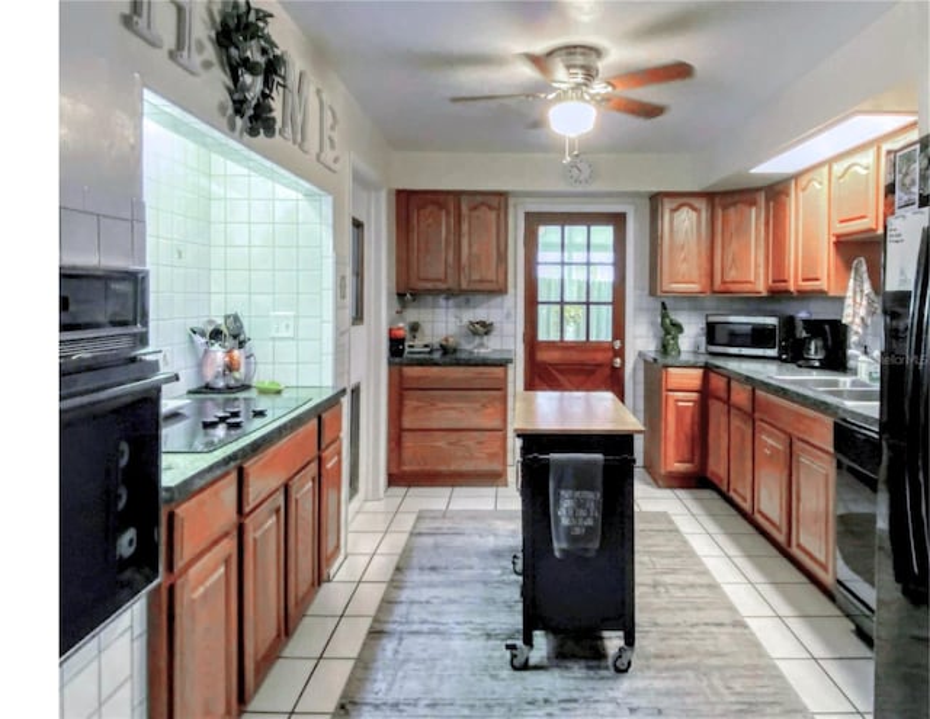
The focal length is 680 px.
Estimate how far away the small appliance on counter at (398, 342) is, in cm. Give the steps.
Endpoints: (397, 324), (397, 357)
Real size ~ 24.6 cm
Size in pixels = 357 - 324 = 33 px
Depth = focal length * real size / size in pixels = 680 * 24.6 / 33 = 506.9 cm
